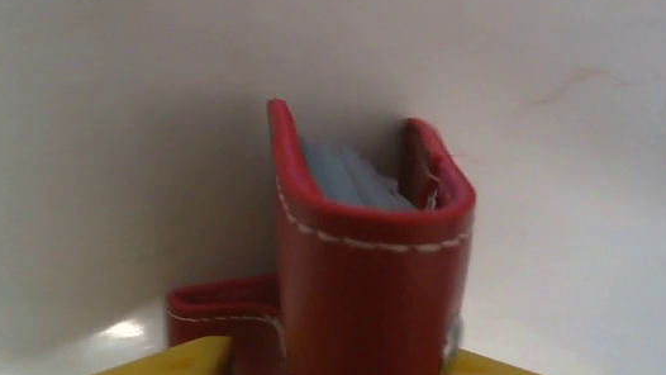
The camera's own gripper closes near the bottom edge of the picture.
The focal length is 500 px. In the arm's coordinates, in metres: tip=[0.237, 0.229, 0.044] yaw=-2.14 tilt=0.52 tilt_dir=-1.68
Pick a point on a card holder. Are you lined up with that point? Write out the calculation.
Card holder: at (374, 299)
Going straight down, the gripper lands at: (288, 324)
Error right in the picture ≈ -0.007 m, after correcting for the viewing angle (in raw pixels, the point is right of the landing spot)
Error up in the picture ≈ 0.028 m
Picture right, in the arm's axes = (cos(yaw), sin(yaw)) = (cos(-2.14), sin(-2.14)) = (-0.539, -0.842)
Picture up, in the arm's axes = (-sin(yaw), cos(yaw)) = (0.842, -0.539)
Move = error right * picture right + error up * picture up = -0.007 * (-0.539, -0.842) + 0.028 * (0.842, -0.539) = (0.027, -0.009) m
Goal = tip + move = (0.237, 0.229) + (0.027, -0.009) = (0.264, 0.220) m
Distance to move = sqrt(0.027^2 + (-0.009)^2) = 0.028 m
Lined up (within 0.02 m)? 0.028 >= 0.02, so no
